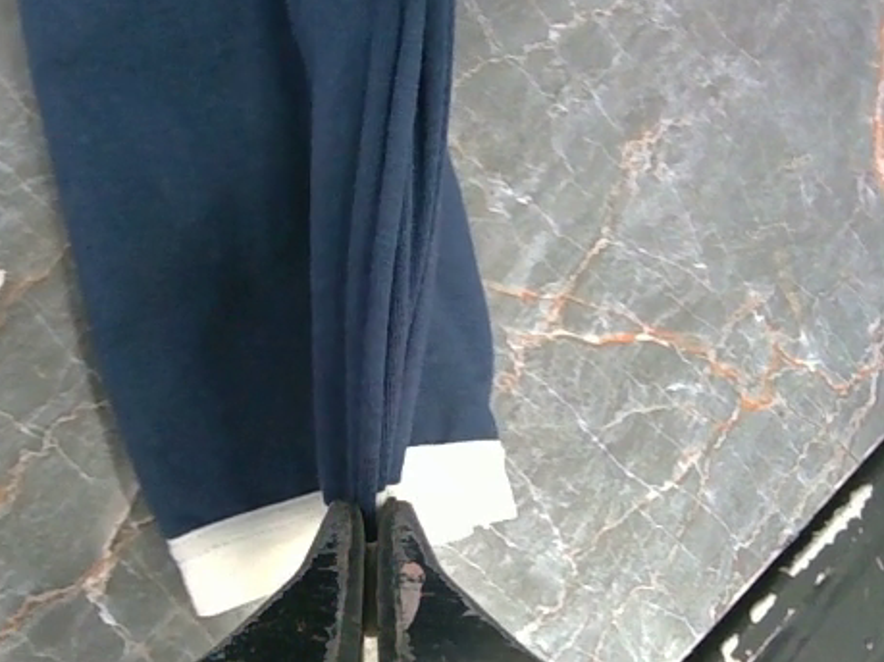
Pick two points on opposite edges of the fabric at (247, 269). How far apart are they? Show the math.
Actual span: about 9.3 cm
Endpoints: (79, 287), (473, 246)
Span in the image = sqrt((473 - 79)^2 + (287 - 246)^2) = 396 px
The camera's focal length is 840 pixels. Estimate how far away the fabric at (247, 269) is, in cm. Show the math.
Depth = focal length * actual span / span in the image = 840 * 9.3 / 396 = 19.7 cm
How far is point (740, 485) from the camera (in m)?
0.240
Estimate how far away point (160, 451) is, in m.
0.170
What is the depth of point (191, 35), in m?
0.182
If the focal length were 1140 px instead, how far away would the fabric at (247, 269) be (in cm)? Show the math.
Depth = focal length * actual span / span in the image = 1140 * 9.3 / 396 = 26.8 cm
